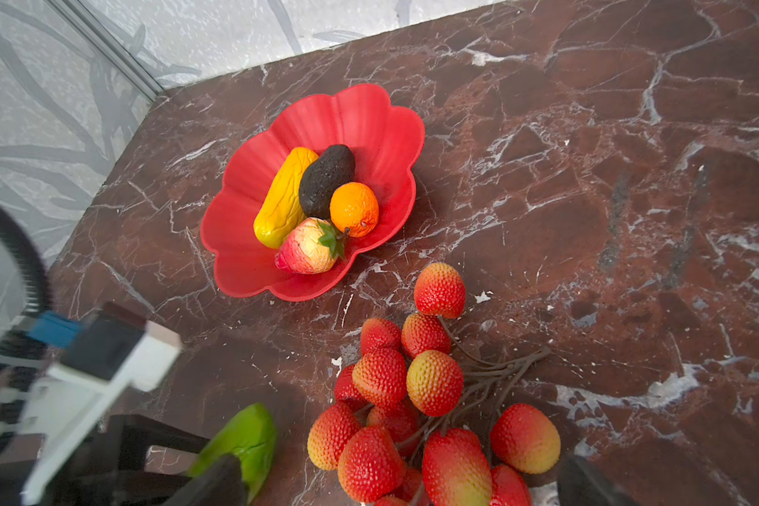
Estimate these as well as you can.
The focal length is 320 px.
Suppose the orange fruit at (352, 206) stays put and the strawberry-like fruit at (523, 434) gets nudged away from it. Seen from the camera, does the strawberry-like fruit at (523, 434) slide left or right? right
Rotate this picture by 180°. Which side is the strawberry-like fruit at (523, 434) on relative to the orange fruit at (352, 206), left or right? left
